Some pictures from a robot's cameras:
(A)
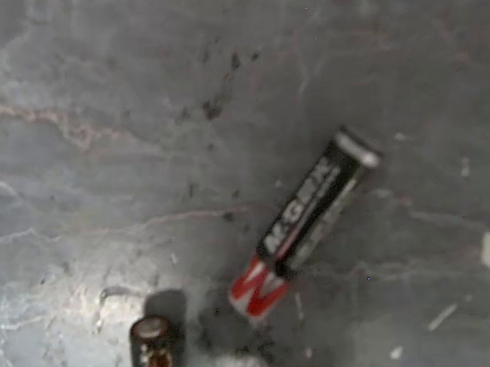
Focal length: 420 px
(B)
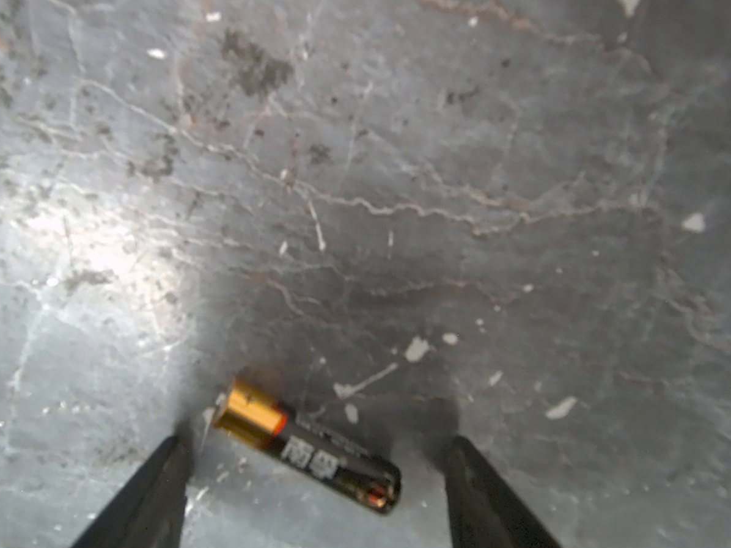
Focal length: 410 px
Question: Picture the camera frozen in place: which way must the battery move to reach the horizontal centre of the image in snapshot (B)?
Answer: right

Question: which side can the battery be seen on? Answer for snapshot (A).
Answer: right

